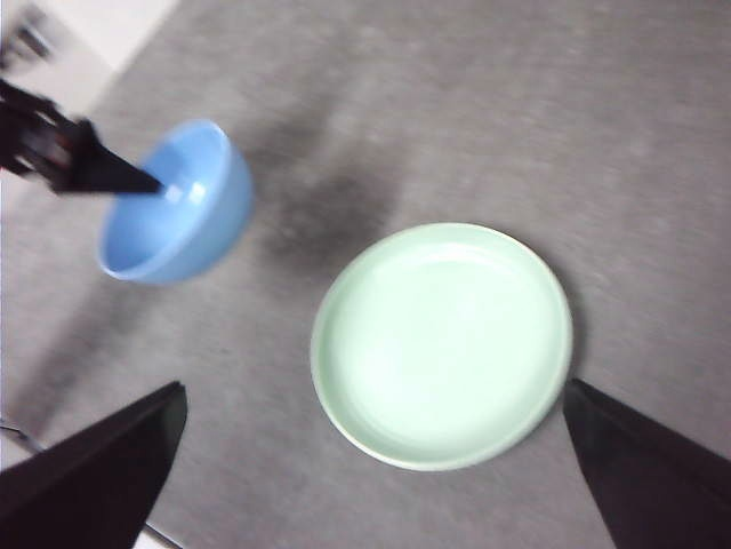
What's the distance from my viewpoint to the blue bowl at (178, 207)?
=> about 17.7 in
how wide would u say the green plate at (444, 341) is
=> about 7.9 in
